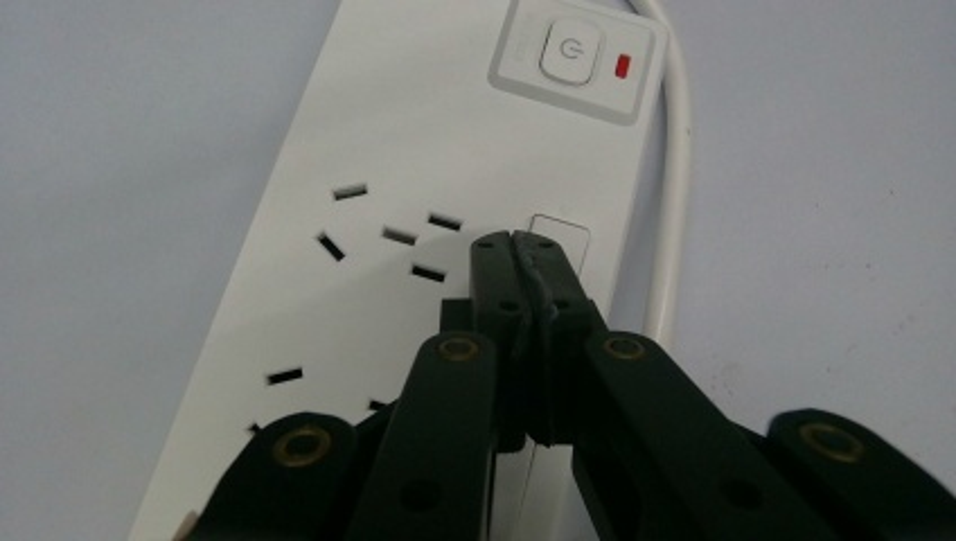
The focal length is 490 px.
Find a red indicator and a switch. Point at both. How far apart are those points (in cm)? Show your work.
Red indicator: at (623, 68), depth ≈ 12.1 cm
Switch: at (569, 57), depth ≈ 12.0 cm
Offset in the image plane ≈ 1.4 cm
Depth offset = 12.1 − 12.0 = 0.1 cm
Distance = √(offset in the image plane² + depth offset²) = √(1.4² + 0.1²) = 1.4 cm
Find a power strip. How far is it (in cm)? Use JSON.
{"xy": [470, 129], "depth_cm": 11.8}
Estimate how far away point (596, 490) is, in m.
0.072
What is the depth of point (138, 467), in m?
0.122
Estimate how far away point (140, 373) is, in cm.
12.7
